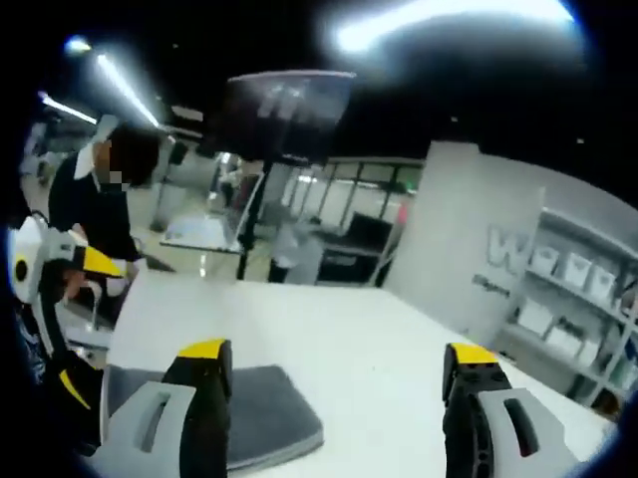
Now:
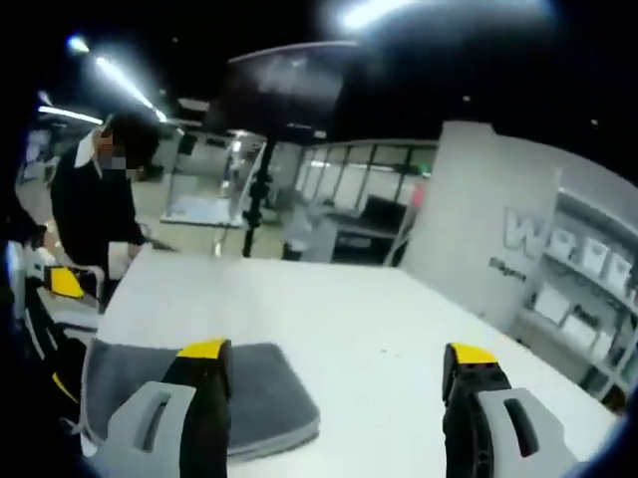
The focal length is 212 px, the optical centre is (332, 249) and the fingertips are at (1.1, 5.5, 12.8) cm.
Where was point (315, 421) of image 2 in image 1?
[319, 431]
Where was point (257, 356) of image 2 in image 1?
[262, 376]
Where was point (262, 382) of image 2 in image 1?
[267, 399]
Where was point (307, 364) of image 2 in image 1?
[308, 382]
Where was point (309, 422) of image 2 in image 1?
[314, 433]
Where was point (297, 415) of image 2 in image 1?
[302, 427]
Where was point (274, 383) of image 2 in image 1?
[279, 400]
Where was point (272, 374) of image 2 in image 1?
[277, 392]
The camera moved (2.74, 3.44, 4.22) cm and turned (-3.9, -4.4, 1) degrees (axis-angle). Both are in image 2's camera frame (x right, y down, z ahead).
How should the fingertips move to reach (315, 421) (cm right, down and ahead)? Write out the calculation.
Match in image 1: (319, 431)
Lens distortion: too large to triangulate
Depth ≈ 21.1 cm
Right of the camera ≈ -2.2 cm
Down from the camera ≈ 22.8 cm
From the fingertips = (right, down, depth) − fingertips = (-2.2, 22.8, 21.1) − (1.1, 5.5, 12.8) = (-3.3, 17.3, 8.3) cm
Between the fingers? no
